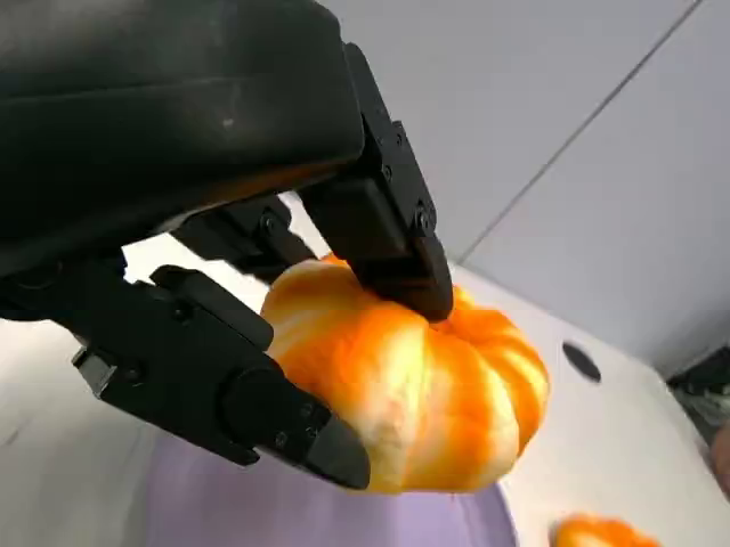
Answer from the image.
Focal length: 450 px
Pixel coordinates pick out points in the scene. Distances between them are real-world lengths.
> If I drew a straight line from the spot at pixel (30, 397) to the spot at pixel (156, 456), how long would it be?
59 mm.
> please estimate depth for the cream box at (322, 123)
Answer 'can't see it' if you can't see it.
can't see it
